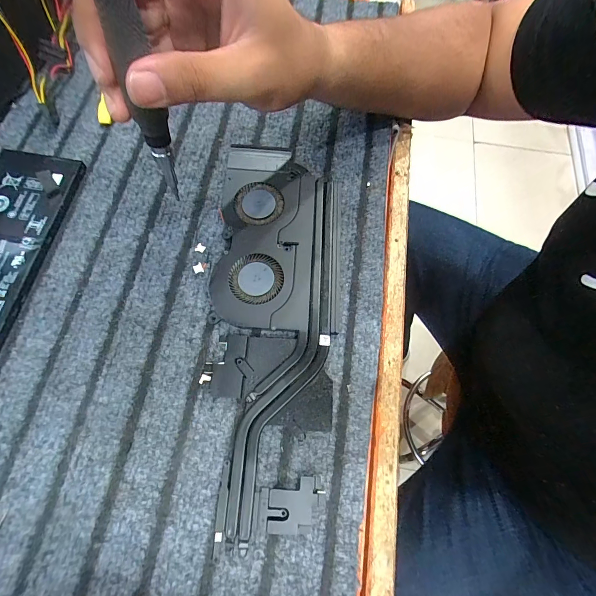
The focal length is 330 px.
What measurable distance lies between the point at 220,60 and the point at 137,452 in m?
0.239

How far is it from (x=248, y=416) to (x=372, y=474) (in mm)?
93

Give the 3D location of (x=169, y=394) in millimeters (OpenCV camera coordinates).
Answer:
(-91, 68, 234)

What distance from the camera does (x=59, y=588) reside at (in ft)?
0.639

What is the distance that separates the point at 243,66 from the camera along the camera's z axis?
6.71 inches

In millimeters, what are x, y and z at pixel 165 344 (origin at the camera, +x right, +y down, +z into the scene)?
(-99, 35, 246)

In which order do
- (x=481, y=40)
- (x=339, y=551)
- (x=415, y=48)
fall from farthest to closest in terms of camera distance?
(x=481, y=40) > (x=415, y=48) > (x=339, y=551)

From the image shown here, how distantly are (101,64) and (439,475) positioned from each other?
516 millimetres

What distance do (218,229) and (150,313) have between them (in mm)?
88

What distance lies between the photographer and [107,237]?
27.5 centimetres

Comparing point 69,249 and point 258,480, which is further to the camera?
point 69,249

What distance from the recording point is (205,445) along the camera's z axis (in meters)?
0.223

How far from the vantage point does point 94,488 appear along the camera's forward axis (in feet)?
0.698

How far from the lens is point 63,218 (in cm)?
27.6

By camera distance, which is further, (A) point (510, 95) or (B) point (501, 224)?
(B) point (501, 224)

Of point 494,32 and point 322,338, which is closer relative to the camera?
point 322,338

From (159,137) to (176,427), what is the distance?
0.611ft

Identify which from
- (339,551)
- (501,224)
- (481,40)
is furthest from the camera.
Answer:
(501,224)

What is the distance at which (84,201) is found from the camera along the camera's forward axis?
28.5 cm

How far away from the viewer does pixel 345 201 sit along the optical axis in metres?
0.296

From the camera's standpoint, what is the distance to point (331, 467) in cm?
22.1

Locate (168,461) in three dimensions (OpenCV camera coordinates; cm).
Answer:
(-8.6, 10.9, 21.9)

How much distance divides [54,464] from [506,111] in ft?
1.595
